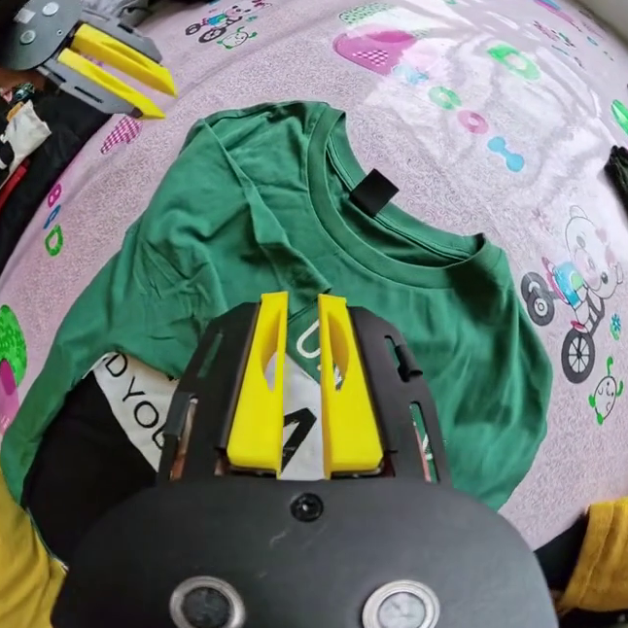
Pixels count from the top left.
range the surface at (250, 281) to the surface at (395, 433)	20.0 centimeters
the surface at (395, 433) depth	6.7 centimeters
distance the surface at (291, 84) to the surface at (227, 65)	12.5 centimeters
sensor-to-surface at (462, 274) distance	22.2 centimeters
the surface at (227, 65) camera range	29.0 centimeters
